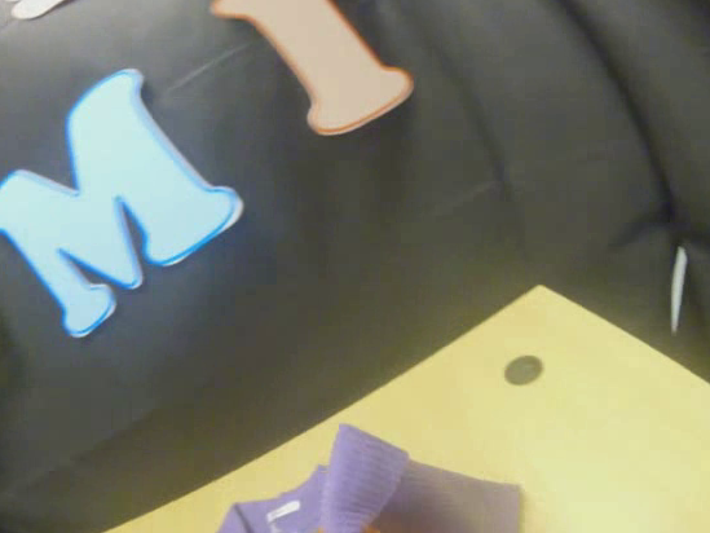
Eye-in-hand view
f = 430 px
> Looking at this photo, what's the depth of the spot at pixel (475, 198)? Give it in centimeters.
About 58.0 cm.
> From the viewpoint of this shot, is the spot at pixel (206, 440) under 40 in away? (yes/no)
Yes.
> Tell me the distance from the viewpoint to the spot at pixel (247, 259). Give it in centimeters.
About 54.1 cm.
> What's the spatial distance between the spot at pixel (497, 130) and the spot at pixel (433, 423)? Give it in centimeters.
About 47.2 cm.
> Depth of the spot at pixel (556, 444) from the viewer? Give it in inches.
About 15.1 in.
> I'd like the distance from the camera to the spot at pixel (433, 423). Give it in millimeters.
About 506 mm.
